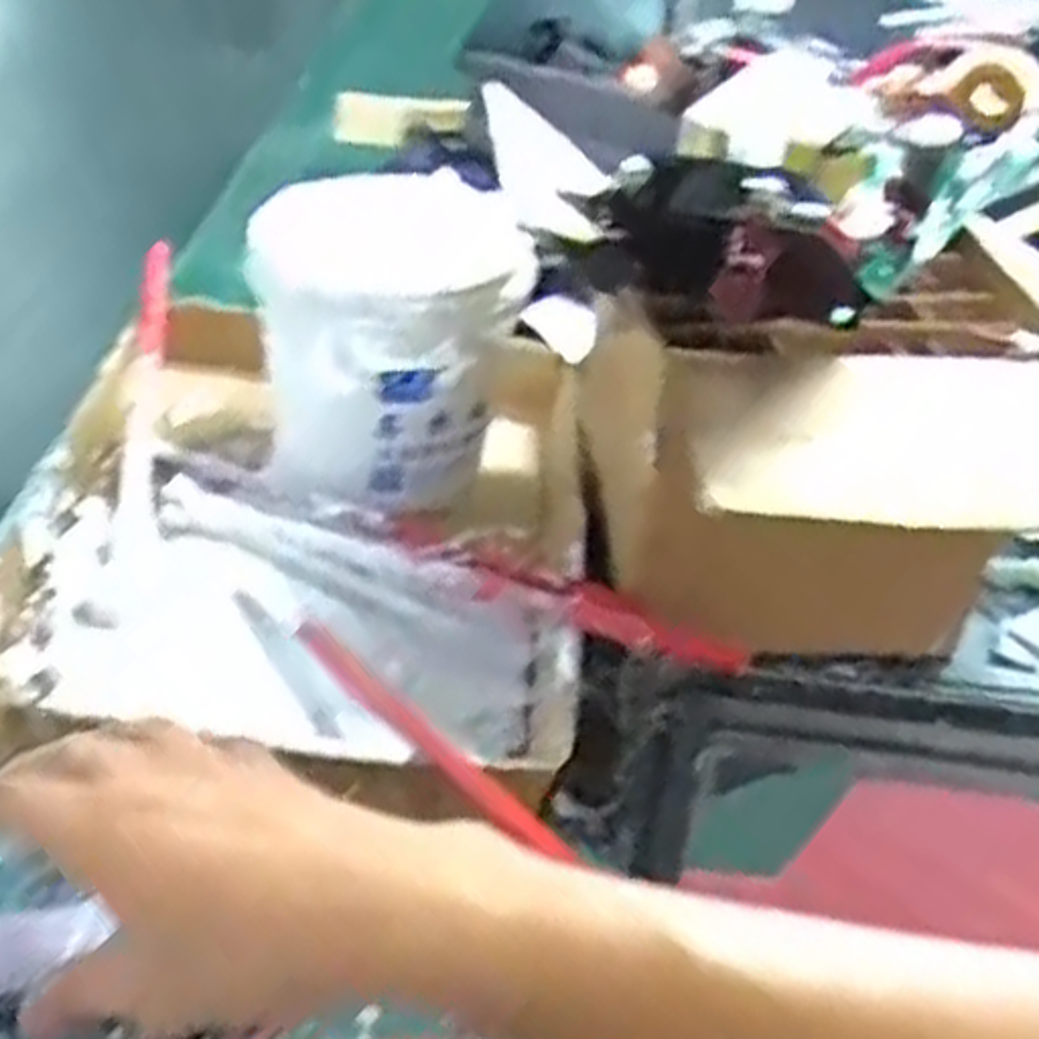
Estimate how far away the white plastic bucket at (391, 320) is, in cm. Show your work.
Edge pixels: (391, 173), (391, 510)
Physical span ≈ 15.7 cm
Apparent span = 510 - 173 = 337 px
Focal length ≈ 1420 px
Distance = focal length * physical span / apparent span = 1420 * 15.7 / 337 = 66.2 cm
